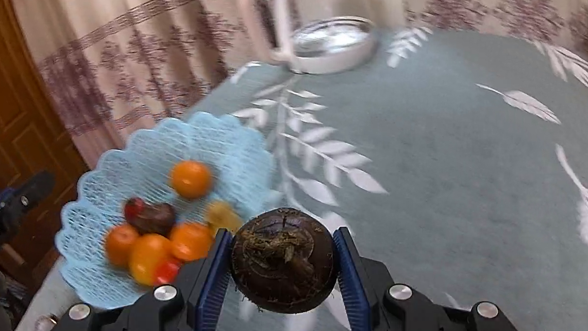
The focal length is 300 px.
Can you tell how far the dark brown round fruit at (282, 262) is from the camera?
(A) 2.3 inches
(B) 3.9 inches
B
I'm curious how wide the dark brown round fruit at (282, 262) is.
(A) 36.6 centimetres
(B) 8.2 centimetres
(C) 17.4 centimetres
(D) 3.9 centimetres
D
